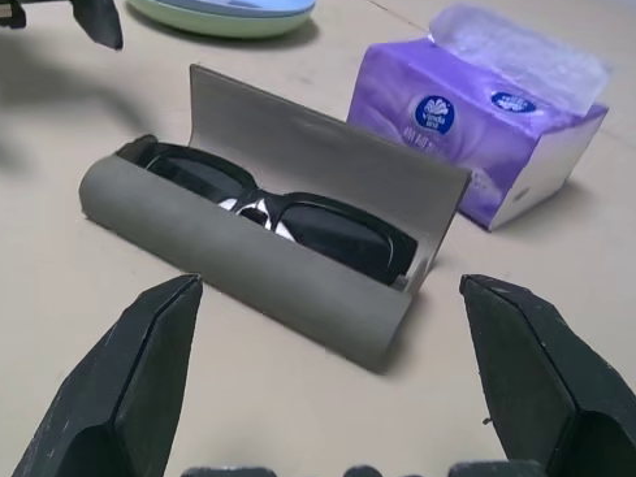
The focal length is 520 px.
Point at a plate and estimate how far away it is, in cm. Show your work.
Position in the image: (226, 26)
Opposite edges: (130, 5), (292, 28)
Apparent size = sqrt((292 - 130)^2 + (28 - 5)^2) = 164 px
Physical size: about 14.7 cm
Distance = focal length * physical size / apparent size = 520 * 14.7 / 164 = 46.6 cm
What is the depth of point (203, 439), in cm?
16.5
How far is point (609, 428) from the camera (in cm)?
7.6
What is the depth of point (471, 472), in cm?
6.3
